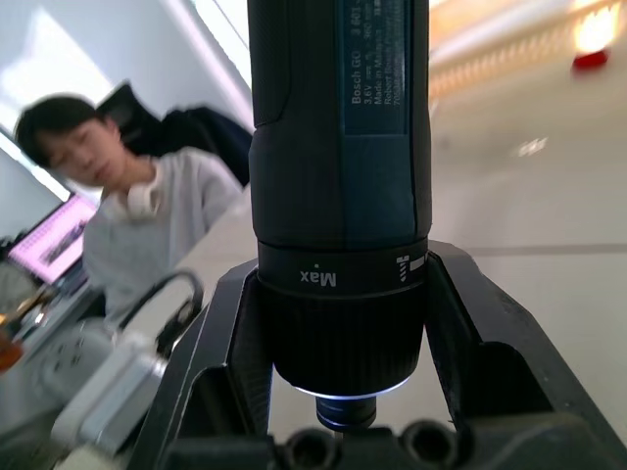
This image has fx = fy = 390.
[request] How far does the camera sit from the point at 368,306 (millimeters)? Leave out the unit.
[reply] 75
[request] Of the point at 327,287 and the point at 93,406, which sits deeper in the scene?
[reply] point at 93,406
[request] So how far away from us is the point at 372,342 in this picture (millimeters)? Leave out the unit.
[reply] 78
[request] How far away from the viewer does the point at 392,60 sit (millimeters)? Leave out the unit.
[reply] 67
